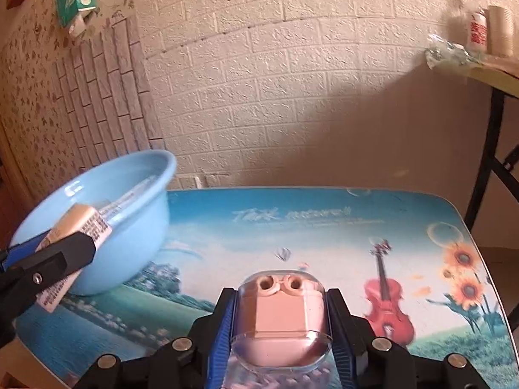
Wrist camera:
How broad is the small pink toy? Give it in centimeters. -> 3.8
